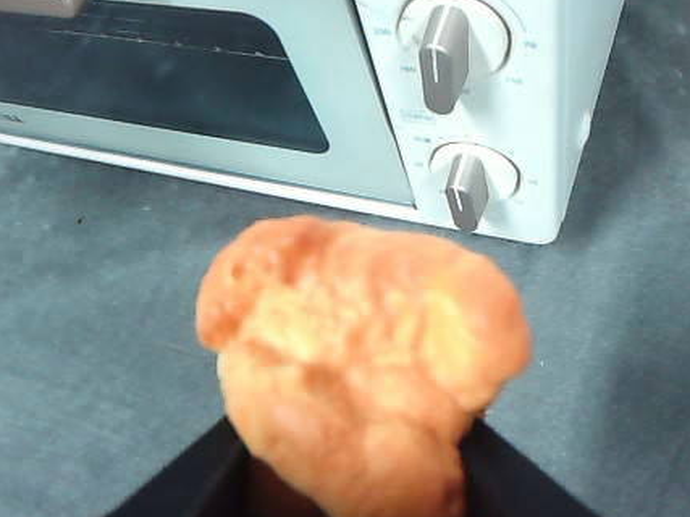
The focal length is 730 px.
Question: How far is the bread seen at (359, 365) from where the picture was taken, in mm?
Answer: 98 millimeters

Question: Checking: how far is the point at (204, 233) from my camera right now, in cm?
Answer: 41.1 centimeters

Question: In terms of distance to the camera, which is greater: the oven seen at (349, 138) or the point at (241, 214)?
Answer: the point at (241, 214)

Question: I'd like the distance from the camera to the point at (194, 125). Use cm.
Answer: 36.0 centimeters

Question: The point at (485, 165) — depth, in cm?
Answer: 28.4 centimeters

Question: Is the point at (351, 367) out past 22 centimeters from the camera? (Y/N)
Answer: N

